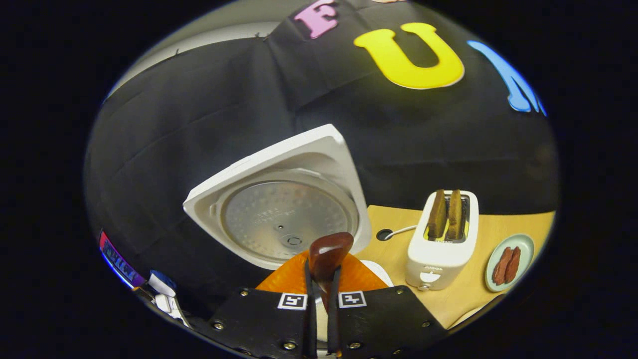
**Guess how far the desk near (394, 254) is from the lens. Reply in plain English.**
35.5 cm from the camera.

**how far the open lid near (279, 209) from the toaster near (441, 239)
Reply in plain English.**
Just about 25.1 cm.

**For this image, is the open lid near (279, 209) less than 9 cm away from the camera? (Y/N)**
N

